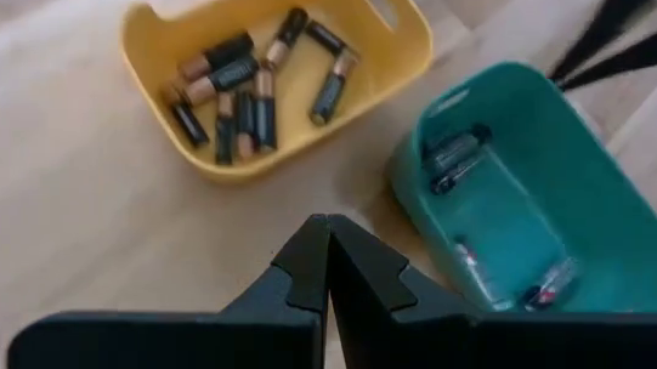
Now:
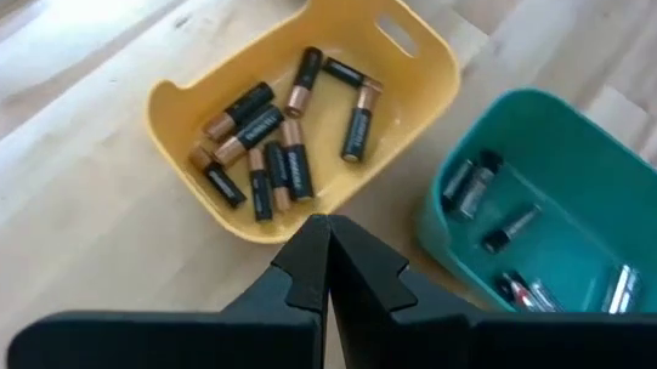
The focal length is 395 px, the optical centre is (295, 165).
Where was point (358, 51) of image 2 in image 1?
[343, 20]
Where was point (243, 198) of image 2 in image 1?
[206, 139]
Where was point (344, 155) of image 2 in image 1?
[312, 115]
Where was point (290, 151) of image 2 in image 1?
[260, 102]
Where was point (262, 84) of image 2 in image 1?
[244, 34]
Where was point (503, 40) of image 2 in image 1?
[484, 37]
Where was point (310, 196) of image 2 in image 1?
[273, 147]
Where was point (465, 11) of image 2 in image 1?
[453, 3]
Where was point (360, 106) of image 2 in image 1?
[335, 71]
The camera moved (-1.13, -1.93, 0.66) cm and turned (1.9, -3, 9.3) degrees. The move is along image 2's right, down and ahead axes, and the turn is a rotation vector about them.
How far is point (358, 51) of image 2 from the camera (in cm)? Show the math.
In image 1: (343, 20)
Lens distortion: small
With the camera's turn undone = (343, 20) rotated by (-1.9, 3, -9.3) degrees = (340, 26)
Disparity in y = 26 - 51 = -25 px
Pixels from centre = 26 - 165 = -139 px
Depth = (focal length × move down - pixels from centre × move ahead) / disparity = (395 × (-1.93) - (-139) × 0.66) / (-25) = (-762.35 - (-91.74)) / (-25) = -670.61 / (-25) = 26.8 cm
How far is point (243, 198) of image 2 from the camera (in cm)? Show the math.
In image 1: (206, 139)
Lens distortion: small
With the camera's turn undone = (206, 139) rotated by (-1.9, 3, -9.3) degrees = (226, 165)
Disparity in y = 165 - 198 = -33 px
Pixels from centre = 165 - 165 = 0 px
Depth = (focal length × move down - pixels from centre × move ahead) / disparity = (395 × (-1.93) - 0 × 0.66) / (-33) = (-762.35 - 0) / (-33) = -762.35 / (-33) = 23.1 cm
